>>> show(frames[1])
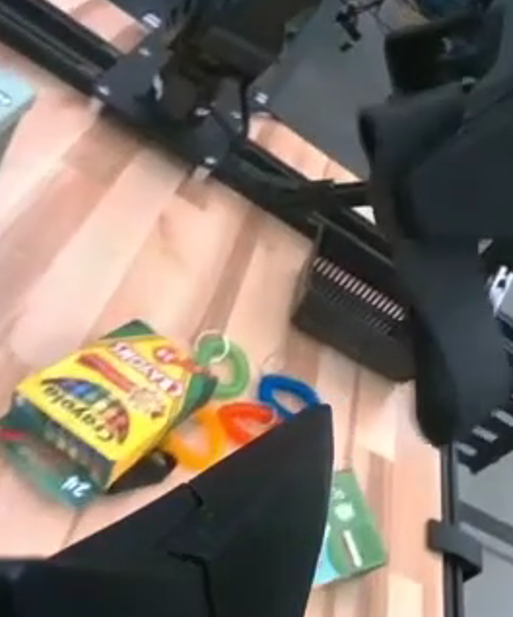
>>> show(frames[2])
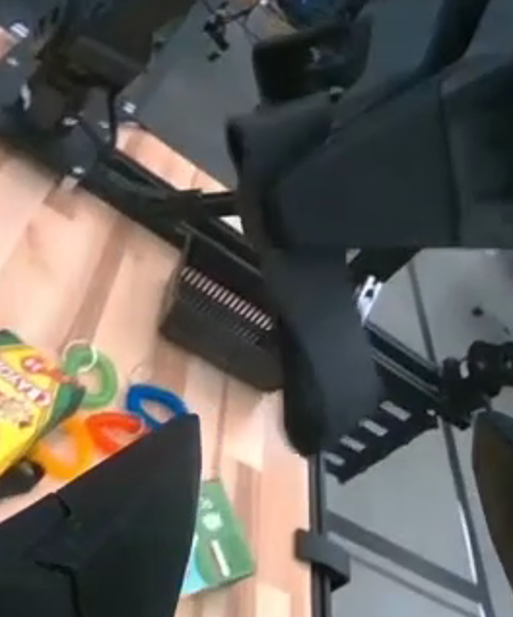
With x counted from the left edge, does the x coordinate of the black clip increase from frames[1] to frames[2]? No
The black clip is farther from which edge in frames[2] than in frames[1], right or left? Right
